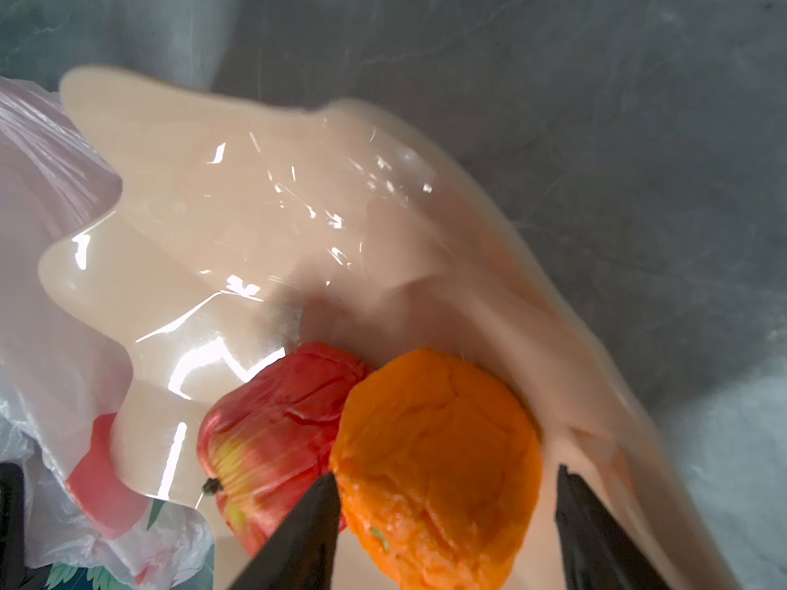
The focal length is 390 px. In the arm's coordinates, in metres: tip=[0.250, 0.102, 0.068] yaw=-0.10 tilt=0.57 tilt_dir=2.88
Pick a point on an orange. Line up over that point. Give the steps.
Orange: at (420, 514)
Spot straight below the gripper: (438, 494)
Error right in the picture ~ 0.000 m
Error up in the picture ~ 0.001 m
Picture right, in the arm's axes = (cos(yaw), sin(yaw)) = (cos(-0.10), sin(-0.10)) = (0.995, -0.100)
Picture up, in the arm's axes = (-sin(yaw), cos(yaw)) = (0.100, 0.995)
Move = error right * picture right + error up * picture up = 0.000 * (0.995, -0.100) + 0.001 * (0.100, 0.995) = (0.000, 0.001) m
New position = tip + move = (0.250, 0.102) + (0.000, 0.001) = (0.250, 0.103) m
Distance to move = sqrt(0.000**2 + 0.001**2) = 0.001 m
Lined up already (within 0.02 m)? 0.001 < 0.02, so yes
